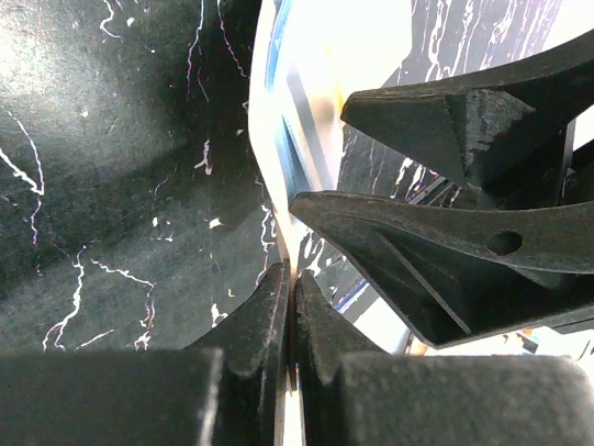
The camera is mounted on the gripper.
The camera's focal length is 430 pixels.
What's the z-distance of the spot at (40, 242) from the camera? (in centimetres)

13.2 centimetres

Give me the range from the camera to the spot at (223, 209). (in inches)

7.7 inches

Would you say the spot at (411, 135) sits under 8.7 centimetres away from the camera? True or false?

false

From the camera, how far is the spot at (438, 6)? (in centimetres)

27.2 centimetres

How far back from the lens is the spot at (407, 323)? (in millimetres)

167 millimetres

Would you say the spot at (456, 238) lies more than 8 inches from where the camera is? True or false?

false

